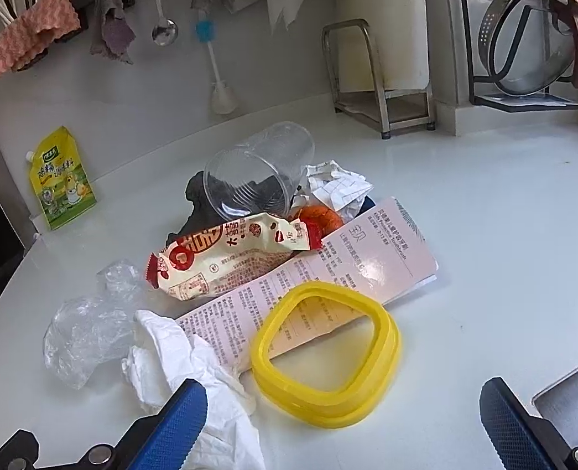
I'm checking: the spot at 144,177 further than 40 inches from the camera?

Nope

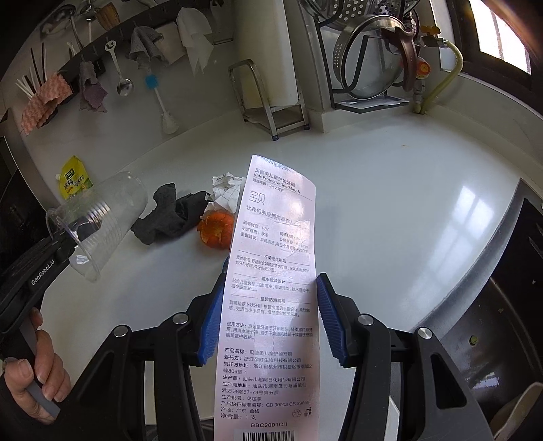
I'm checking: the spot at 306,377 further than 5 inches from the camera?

Nope

